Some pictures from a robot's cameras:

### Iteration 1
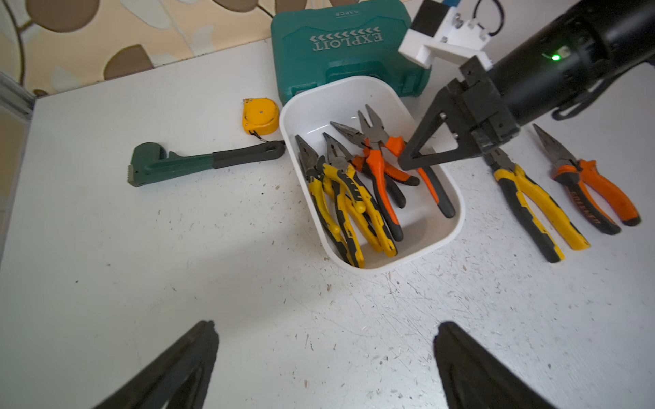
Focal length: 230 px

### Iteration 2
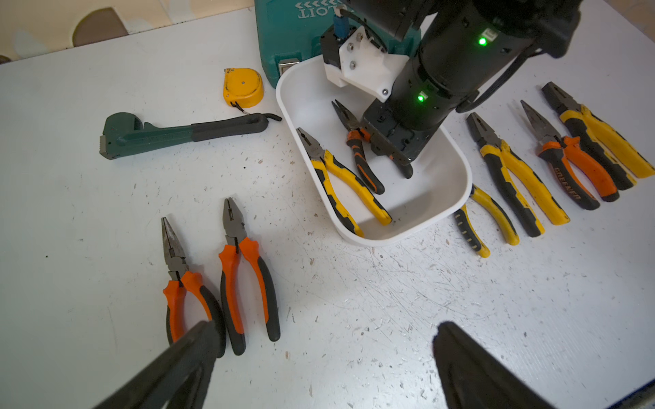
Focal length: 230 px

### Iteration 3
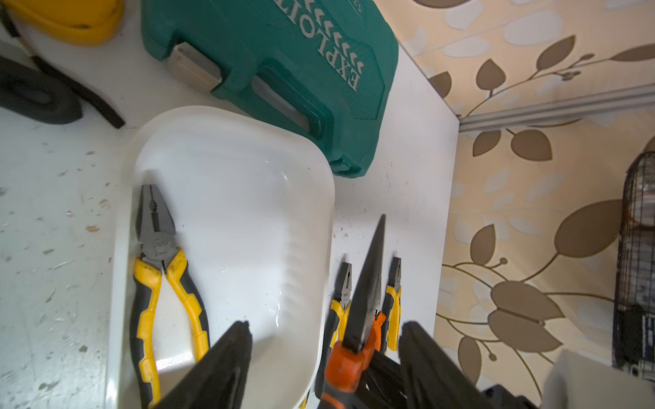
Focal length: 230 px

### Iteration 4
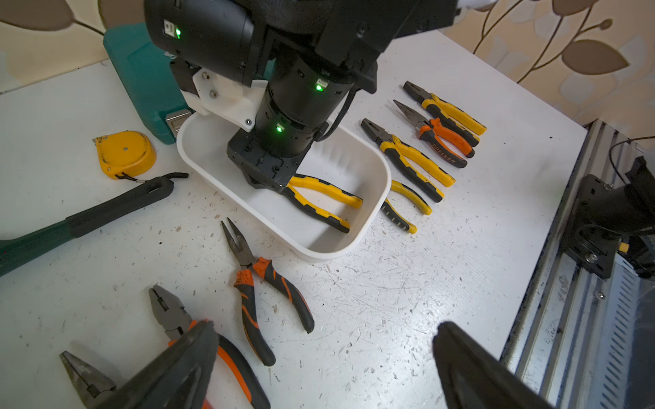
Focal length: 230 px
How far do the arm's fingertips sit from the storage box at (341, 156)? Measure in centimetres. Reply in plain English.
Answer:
Distance is 26.9cm.
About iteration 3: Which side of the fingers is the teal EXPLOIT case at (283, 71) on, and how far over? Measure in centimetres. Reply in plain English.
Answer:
3.9cm to the left.
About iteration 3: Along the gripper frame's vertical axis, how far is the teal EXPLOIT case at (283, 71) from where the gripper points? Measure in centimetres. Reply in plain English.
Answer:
Move 9.4cm up.
